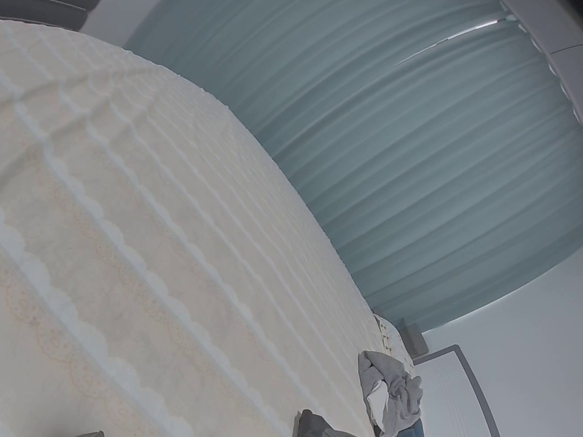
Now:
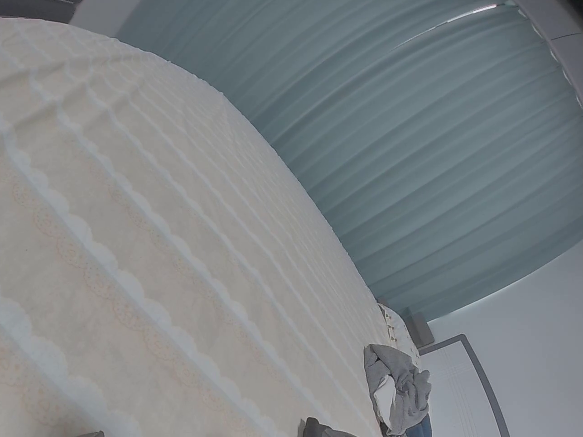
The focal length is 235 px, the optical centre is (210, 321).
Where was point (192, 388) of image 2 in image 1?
[208, 375]
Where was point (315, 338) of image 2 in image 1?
[312, 342]
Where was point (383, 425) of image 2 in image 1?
[376, 428]
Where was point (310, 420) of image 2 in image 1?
[306, 411]
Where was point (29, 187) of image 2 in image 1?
[68, 193]
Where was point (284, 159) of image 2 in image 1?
[285, 172]
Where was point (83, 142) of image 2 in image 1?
[111, 155]
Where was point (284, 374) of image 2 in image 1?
[284, 370]
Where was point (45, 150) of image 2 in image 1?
[79, 160]
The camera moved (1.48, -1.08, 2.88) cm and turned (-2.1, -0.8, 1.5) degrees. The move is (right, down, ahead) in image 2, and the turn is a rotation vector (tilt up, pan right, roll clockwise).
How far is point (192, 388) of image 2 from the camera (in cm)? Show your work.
Same point in image 1: (208, 375)
Lens distortion: small
With the camera's turn undone = (208, 375) rotated by (2.1, 0.8, -1.5) degrees = (213, 366)
Disparity in y = 366 − 388 = -22 px
Pixels from centre = 366 − 321 = 45 px
Depth = (focal length × move down − pixels from centre × move ahead) ÷ disparity = (235 × (-1.08) − 45 × 2.88) ÷ (-22) = (-253.8 − 129.6) ÷ (-22) = -383.4 ÷ (-22) = 17.4 cm
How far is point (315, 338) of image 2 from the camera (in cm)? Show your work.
Same point in image 1: (312, 342)
Lens distortion: small
With the camera's turn undone = (312, 342) rotated by (2.1, 0.8, -1.5) degrees = (316, 331)
Disparity in y = 331 − 338 = -7 px, too small to triangulate
Estimated depth ≈ 34.9 cm
